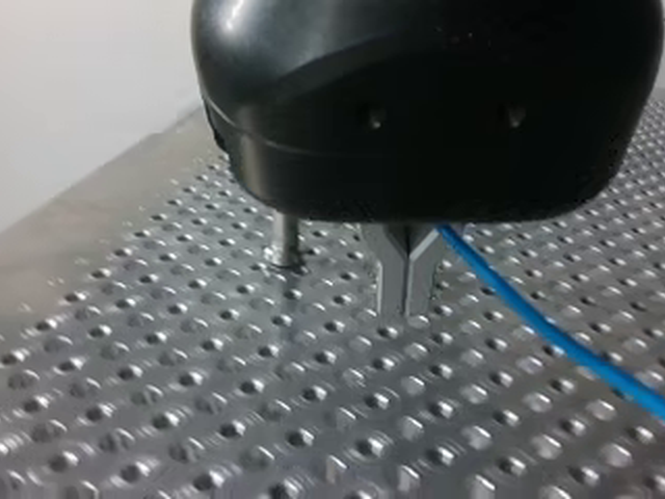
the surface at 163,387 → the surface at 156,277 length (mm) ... 74
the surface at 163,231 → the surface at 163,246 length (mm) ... 15
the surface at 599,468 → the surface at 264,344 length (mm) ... 113
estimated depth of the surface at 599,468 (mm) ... 173
